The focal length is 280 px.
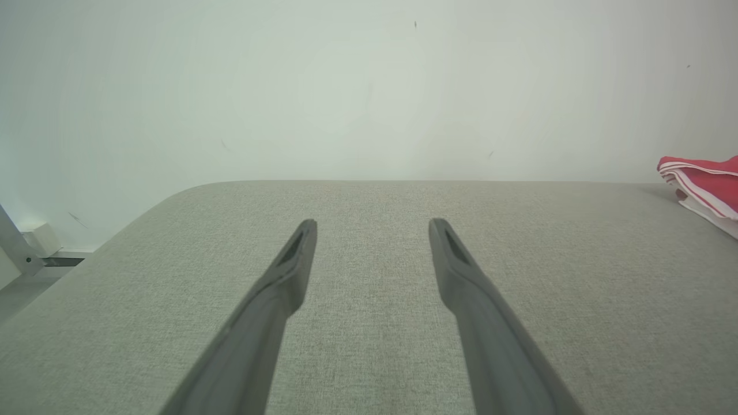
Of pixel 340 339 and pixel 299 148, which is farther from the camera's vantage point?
pixel 299 148

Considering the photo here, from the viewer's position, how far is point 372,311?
0.232 metres

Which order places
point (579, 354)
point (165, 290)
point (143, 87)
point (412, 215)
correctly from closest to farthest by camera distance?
point (579, 354)
point (165, 290)
point (412, 215)
point (143, 87)

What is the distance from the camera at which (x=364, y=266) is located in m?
0.275

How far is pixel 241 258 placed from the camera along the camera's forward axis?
28.9 centimetres

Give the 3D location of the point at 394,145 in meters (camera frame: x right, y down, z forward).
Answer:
(0.055, -0.166, 0.616)

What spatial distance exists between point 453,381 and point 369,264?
0.125m

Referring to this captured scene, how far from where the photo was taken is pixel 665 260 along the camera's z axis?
277mm

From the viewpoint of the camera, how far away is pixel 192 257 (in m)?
0.295

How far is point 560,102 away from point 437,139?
0.872 ft

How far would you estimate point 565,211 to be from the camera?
1.198ft

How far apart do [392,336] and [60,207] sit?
93.9 cm

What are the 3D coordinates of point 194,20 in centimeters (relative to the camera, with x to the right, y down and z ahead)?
(-32.8, -37.5, 50.1)

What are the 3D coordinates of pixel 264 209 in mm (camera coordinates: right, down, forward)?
(-144, -15, 383)

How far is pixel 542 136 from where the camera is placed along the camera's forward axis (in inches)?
23.91

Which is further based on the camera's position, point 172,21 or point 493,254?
point 172,21

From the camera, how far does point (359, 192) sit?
0.425 m

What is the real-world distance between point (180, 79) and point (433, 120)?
52.4 centimetres

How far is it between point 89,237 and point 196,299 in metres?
0.759

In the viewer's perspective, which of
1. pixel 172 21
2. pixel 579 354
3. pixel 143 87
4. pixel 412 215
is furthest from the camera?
pixel 143 87

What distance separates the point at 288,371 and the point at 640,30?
0.818 metres

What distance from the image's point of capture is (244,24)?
507 mm

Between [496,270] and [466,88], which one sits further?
[466,88]
